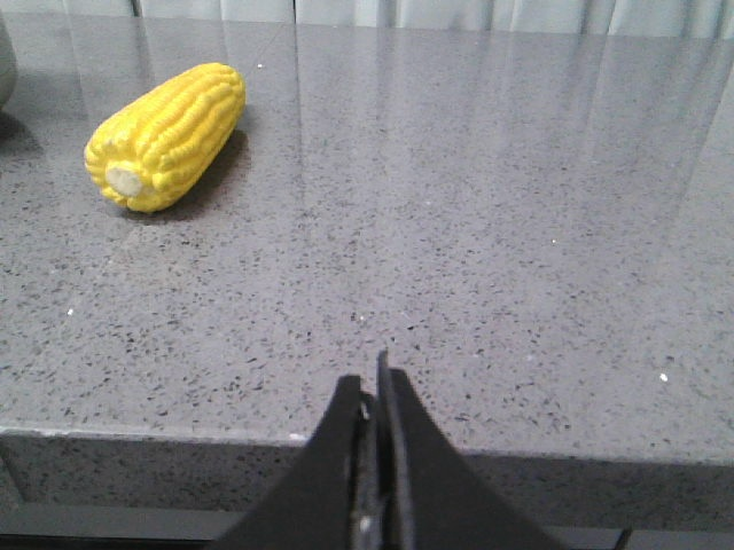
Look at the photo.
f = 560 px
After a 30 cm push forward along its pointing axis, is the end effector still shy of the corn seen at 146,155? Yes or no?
no
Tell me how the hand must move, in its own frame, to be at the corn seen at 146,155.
The gripper should go 107 mm to the left, 24 mm up and 172 mm forward.
